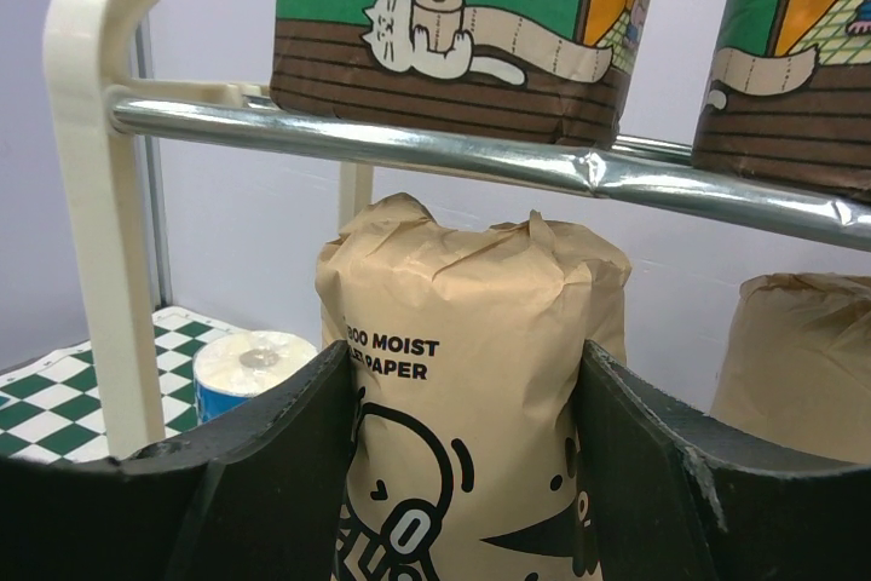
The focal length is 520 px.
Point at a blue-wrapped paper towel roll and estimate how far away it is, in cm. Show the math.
Pixel: (251, 360)
Endpoints: (195, 389), (298, 336)
Span in pixels = √((298 − 195)² + (389 − 336)²) = 116 px
Actual span ≈ 10.6 cm
Depth = focal length × actual span / span in pixels = 520 × 10.6 / 116 = 47.5 cm
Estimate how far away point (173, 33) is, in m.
0.643
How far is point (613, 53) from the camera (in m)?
0.132
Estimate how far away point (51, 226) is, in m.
0.650
